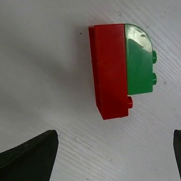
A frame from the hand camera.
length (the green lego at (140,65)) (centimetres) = 4.3
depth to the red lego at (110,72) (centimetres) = 14.1
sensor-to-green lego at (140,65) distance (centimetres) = 14.6
